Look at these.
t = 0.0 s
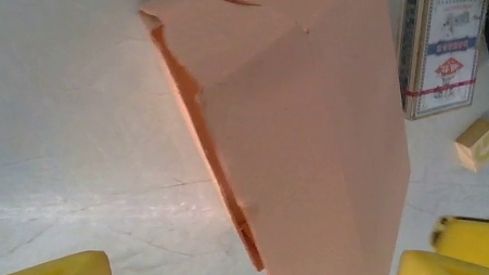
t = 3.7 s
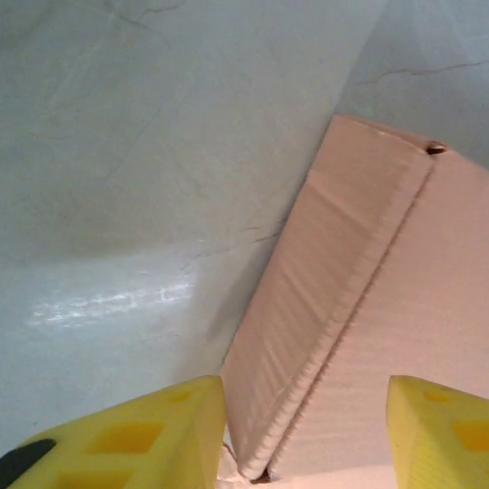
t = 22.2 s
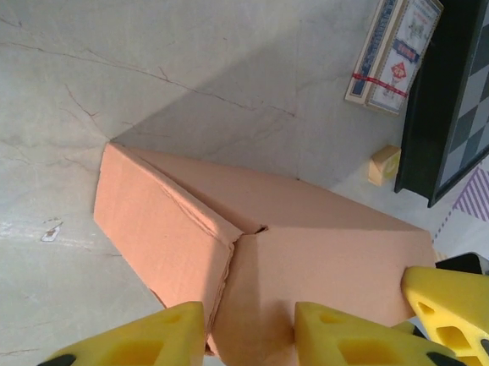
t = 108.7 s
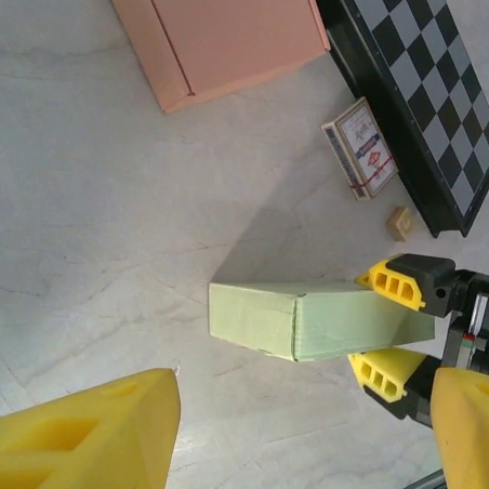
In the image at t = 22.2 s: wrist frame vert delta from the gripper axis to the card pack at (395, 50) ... 61 millimetres up
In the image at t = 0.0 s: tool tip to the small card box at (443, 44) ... 225 millimetres
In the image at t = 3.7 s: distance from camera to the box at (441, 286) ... 111 millimetres
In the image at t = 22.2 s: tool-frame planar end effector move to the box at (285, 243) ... 11 millimetres to the right; 16 millimetres up
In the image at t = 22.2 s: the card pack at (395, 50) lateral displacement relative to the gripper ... 107 millimetres to the right
